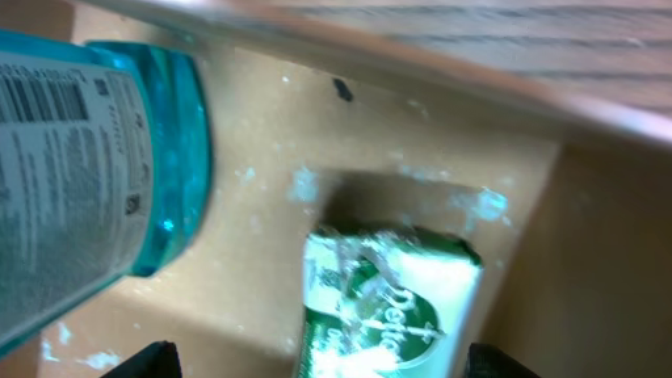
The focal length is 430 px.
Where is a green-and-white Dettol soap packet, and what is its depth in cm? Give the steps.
Position in the image: (390, 277)
Edge pixels: (304, 333), (455, 351)
Apparent size = √((455 − 304)² + (351 − 333)²) = 152 px
Real size ≈ 5.1 cm
Depth = focal length × real size ÷ apparent size = 430 × 5.1 ÷ 152 = 14.4 cm
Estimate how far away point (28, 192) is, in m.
0.081
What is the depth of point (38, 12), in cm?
16.4
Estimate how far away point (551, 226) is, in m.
0.137
